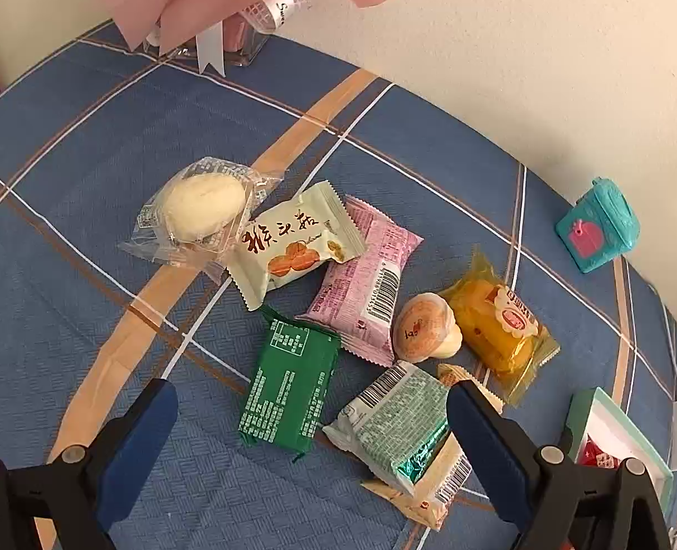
What's the as-the-crow-flies distance from the blue plaid counter seen at (88, 217) to the dark green foil packet seen at (291, 387)?
[A] 20 centimeters
[B] 34 centimeters

A

What's the camera-distance offset of the blue plaid counter seen at (88, 217) beyond the dark green foil packet seen at (291, 387)? Round it.

3 centimeters

Camera distance of the point at (229, 224)?
[A] 11 centimeters
[B] 21 centimeters

B

What's the camera's distance to the point at (106, 393)?
[A] 16 centimeters
[B] 8 centimeters
[C] 23 centimeters
[D] 12 centimeters

A

Depth ordering question: the point at (365, 106) in front of the point at (276, 252) relative to the camera?
[A] Yes
[B] No

B

Let me know whether the point at (190, 272) is farther from the camera than 30 centimeters.
[A] Yes
[B] No

B

depth check: the point at (472, 443) vs the point at (480, 359), which is farther
[A] the point at (480, 359)
[B] the point at (472, 443)

A

Taking depth into account, what's the distance between the point at (229, 224) and the point at (472, 443)?
[A] 11 centimeters
[B] 18 centimeters

B

